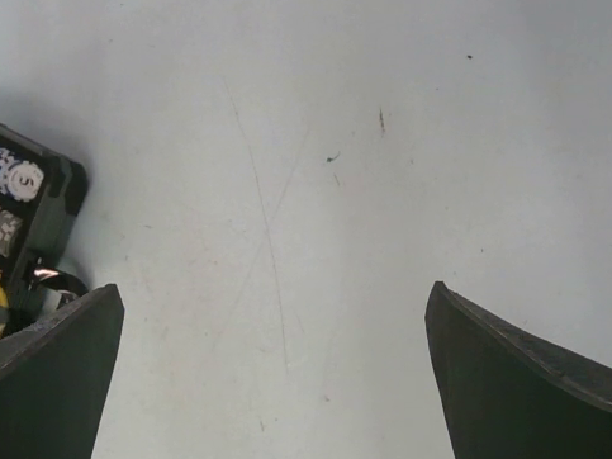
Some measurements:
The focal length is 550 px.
Input: Work out how far point (588, 408) is from point (46, 176).
[A] 35.5cm [B] 24.6cm [C] 51.1cm [D] 17.1cm
Output: C
Input: How far does the camera sit from point (588, 408)?
[A] 30.2cm [B] 60.7cm [C] 15.0cm [D] 7.4cm
Output: D
Input: What's the range from the camera to point (414, 171)?
[A] 28.1cm [B] 40.3cm [C] 57.6cm
Output: B
